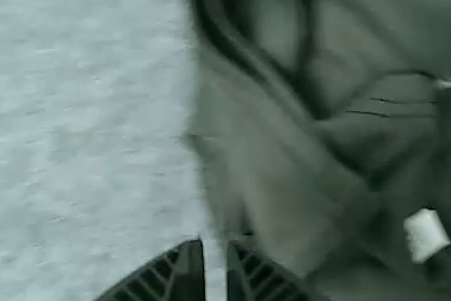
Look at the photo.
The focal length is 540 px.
Question: How wide is the white tag at <425, 232>, so I know how far to open the claw (cm)? Just the number.
Answer: 1.6

